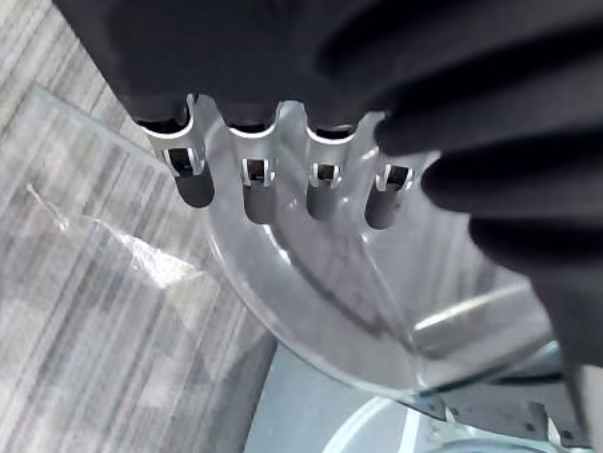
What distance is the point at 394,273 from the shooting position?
0.840 ft

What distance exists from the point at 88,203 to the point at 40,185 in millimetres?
57

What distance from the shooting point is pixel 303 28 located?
2.67 inches

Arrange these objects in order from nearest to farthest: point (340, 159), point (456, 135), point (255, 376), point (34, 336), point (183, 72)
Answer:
point (456, 135), point (183, 72), point (340, 159), point (34, 336), point (255, 376)

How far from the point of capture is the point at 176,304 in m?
0.628

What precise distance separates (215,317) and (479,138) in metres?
0.639

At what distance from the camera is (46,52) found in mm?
598

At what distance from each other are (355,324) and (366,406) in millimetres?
248

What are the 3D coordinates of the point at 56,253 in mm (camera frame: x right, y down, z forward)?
(-323, 38, 560)

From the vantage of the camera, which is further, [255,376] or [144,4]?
[255,376]

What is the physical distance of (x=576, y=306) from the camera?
0.060 m

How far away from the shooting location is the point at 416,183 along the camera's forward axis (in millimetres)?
243

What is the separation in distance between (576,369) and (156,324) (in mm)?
609

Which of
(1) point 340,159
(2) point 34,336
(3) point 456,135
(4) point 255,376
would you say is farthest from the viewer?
(4) point 255,376

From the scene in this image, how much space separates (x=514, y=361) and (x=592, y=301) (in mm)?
203

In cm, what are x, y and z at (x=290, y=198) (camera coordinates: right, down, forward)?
(-0.7, -1.6, 24.5)

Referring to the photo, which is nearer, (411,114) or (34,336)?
(411,114)

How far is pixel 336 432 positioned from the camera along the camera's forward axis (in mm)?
465

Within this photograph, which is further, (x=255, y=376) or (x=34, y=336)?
(x=255, y=376)

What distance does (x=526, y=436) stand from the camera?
0.985 feet

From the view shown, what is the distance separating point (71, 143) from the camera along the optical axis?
593 mm

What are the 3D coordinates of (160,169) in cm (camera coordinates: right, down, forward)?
(-21.5, -8.6, 65.2)

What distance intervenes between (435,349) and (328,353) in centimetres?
6.8
